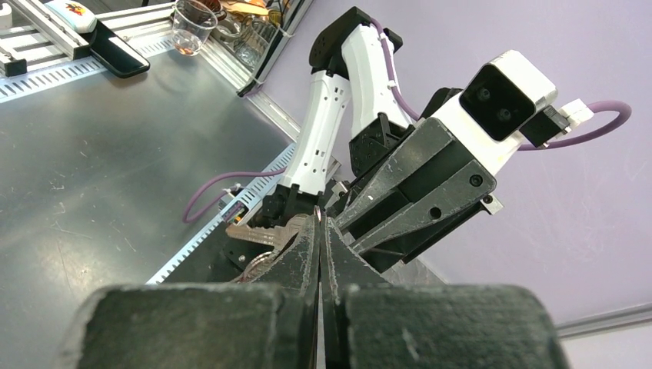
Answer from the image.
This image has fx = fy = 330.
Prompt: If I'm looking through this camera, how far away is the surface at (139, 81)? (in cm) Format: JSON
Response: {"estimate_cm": 64.6}

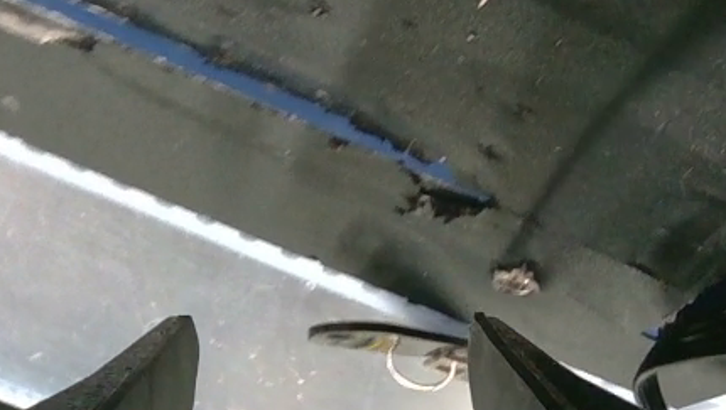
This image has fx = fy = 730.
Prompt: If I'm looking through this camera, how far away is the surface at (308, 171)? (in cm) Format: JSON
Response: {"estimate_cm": 14.0}

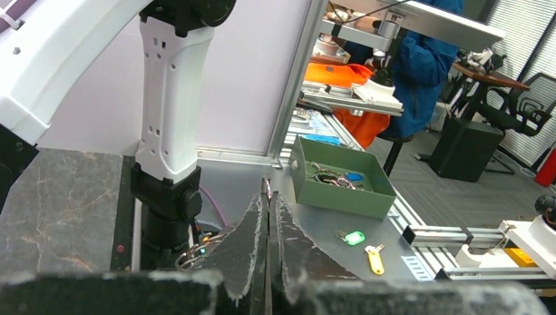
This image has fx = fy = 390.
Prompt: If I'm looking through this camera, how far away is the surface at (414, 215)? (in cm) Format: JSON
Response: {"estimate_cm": 84.7}

